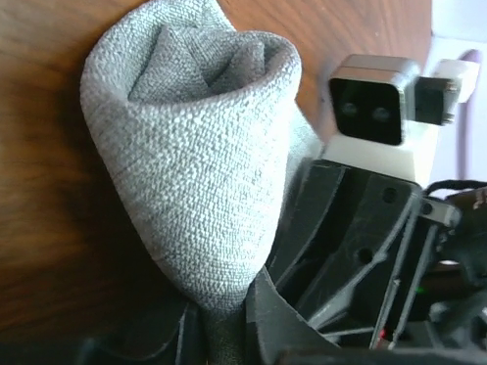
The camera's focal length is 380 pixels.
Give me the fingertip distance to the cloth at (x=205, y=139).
around 76 mm

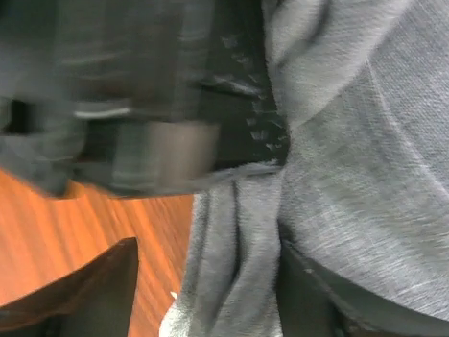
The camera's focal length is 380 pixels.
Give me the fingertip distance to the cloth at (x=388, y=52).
around 93 mm

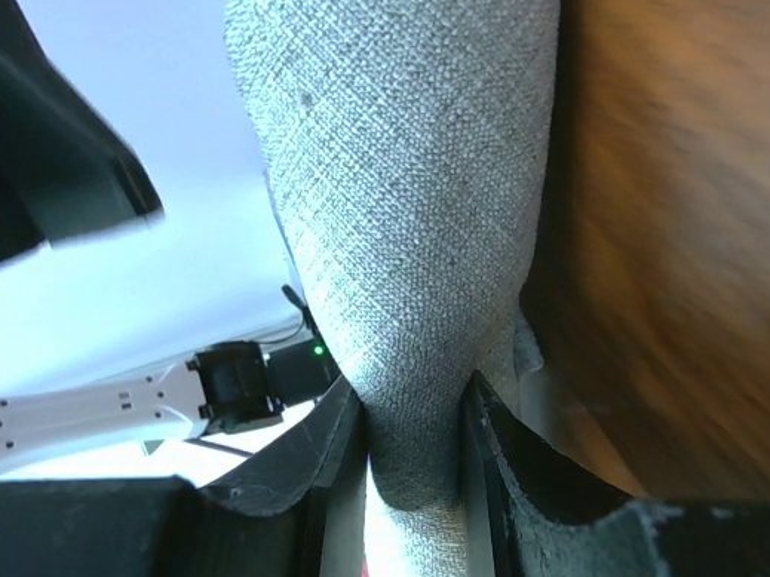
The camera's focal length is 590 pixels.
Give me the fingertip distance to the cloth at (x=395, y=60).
around 82 mm

